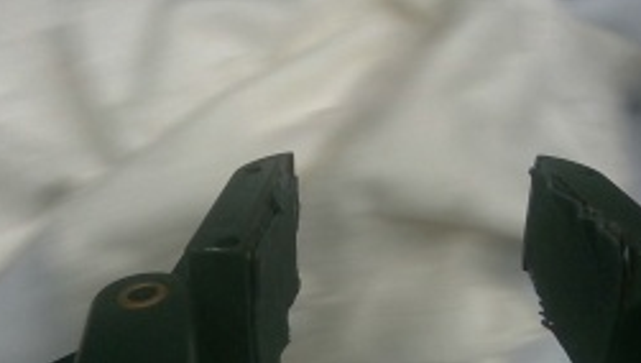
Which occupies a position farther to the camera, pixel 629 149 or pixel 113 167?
pixel 629 149

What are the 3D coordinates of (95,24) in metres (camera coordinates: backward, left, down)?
(-0.200, 0.079, -0.055)

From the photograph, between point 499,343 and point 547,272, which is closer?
point 547,272

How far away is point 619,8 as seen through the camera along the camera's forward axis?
305 mm

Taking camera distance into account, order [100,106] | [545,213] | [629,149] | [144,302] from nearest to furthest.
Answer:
[144,302], [545,213], [100,106], [629,149]

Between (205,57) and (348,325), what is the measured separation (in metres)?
0.109

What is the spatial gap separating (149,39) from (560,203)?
0.528ft

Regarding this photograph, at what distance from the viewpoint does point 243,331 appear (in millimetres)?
75

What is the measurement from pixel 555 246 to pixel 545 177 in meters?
0.012

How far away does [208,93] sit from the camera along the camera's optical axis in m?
0.191

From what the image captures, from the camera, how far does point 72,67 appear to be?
187mm

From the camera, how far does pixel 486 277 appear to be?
6.55 inches

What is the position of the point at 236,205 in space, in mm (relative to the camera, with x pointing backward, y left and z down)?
(-87, 13, 4)

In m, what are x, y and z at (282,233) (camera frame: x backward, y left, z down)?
(-0.089, 0.006, 0.008)

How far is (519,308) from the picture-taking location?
0.538ft

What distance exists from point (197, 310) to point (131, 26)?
0.510ft

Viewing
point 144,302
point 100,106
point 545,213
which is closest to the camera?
point 144,302

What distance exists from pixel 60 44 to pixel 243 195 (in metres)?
0.135

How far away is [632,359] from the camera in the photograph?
0.072 metres

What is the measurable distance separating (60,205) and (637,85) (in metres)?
0.255

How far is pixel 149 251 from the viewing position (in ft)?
0.485

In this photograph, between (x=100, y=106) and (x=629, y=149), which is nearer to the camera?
(x=100, y=106)

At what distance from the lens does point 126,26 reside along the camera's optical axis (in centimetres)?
20.2
